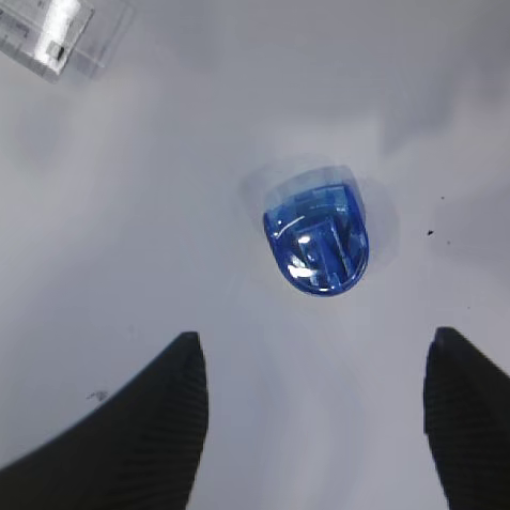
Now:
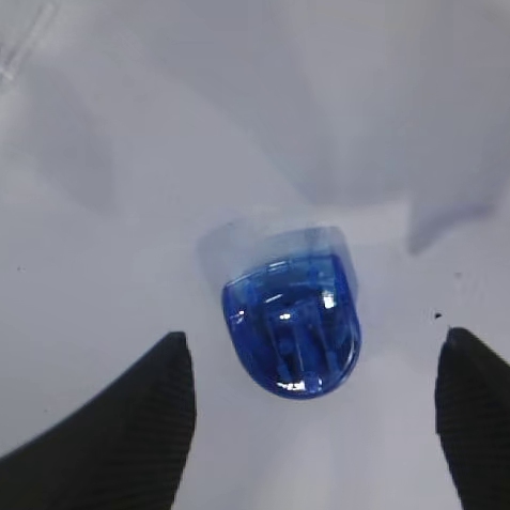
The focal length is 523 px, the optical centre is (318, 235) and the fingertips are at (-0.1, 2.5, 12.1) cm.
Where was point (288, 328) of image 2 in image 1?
[313, 241]
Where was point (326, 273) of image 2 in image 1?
[340, 199]
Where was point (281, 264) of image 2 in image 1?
[306, 193]
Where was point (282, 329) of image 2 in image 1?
[309, 242]
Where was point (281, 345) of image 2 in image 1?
[309, 254]
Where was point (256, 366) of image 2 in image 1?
[291, 270]
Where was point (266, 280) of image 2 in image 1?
[295, 206]
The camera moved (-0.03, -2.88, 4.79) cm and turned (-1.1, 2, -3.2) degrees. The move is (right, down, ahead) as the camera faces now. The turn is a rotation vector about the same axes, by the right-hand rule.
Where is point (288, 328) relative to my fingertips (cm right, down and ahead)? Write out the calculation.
Same point in image 1: (313, 241)
Lens distortion: small
Without the rotation = (313, 241) rotated by (1.1, -2, 3.2) degrees = (295, 230)
Disparity in y = 230 − 328 = -98 px
Pixels from centre = 230 − 235 = -5 px
Depth = (focal length × move down − pixels from centre × move ahead) / disparity = (523 × (-2.88) − (-5) × 4.79) / (-98) = (-1506.24 − (-23.95)) / (-98) = -1482.29 / (-98) = 15.1 cm
Right of the camera = (x − centre x) × depth / focal length = (288 − 318) × 15.1 / 523 = -0.9 cm
Down from the camera = (y − centre y) × depth / focal length = (328 − 235) × 15.1 / 523 = 2.7 cm
From the fingertips = (right, down, depth) − fingertips = (-0.9, 2.7, 15.1) − (-0.1, 2.5, 12.1) = (-0.8, 0.2, 3.0) cm
Between the fingers? no
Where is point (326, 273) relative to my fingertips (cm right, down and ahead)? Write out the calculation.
Same point in image 1: (340, 199)
Lens distortion: small
Without the rotation = (340, 199) rotated by (1.1, -2, 3.2) degrees = (324, 190)
Disparity in y = 190 − 273 = -83 px
Pixels from centre = 190 − 235 = -45 px
Depth = (focal length × move down − pixels from centre × move ahead) / disparity = (523 × (-2.88) − (-45) × 4.79) / (-83) = (-1506.24 − (-215.55)) / (-83) = -1290.69 / (-83) = 15.6 cm
Right of the camera = (x − centre x) × depth / focal length = (326 − 318) × 15.6 / 523 = 0.2 cm
Down from the camera = (y − centre y) × depth / focal length = (273 − 235) × 15.6 / 523 = 1.1 cm
From the fingertips = (right, down, depth) − fingertips = (0.2, 1.1, 15.6) − (-0.1, 2.5, 12.1) = (0.3, -1.4, 3.5) cm
Between the fingers? no
